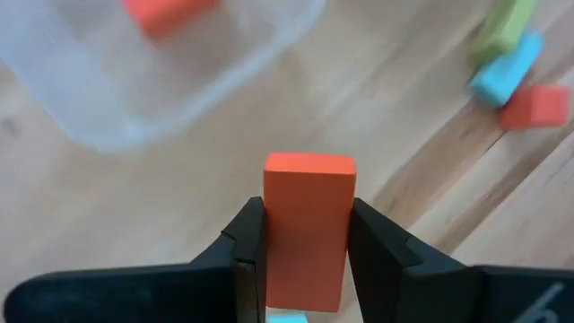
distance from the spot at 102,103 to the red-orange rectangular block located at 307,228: 17.9 cm
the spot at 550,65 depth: 25.5 cm
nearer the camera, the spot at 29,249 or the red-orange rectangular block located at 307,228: the red-orange rectangular block located at 307,228
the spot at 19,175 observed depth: 19.2 cm
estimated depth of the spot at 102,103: 19.8 cm
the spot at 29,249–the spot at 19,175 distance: 5.1 cm
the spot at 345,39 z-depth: 22.4 cm
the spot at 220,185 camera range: 21.4 cm
